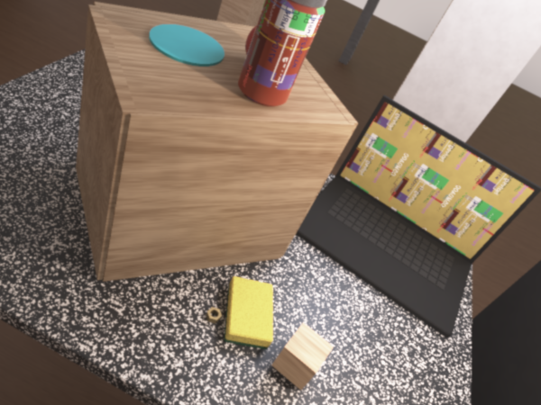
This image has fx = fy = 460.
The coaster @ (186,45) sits 60.6 cm from the camera.
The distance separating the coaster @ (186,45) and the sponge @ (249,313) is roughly 38.5 cm.
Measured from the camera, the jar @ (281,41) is 50.8 cm away.
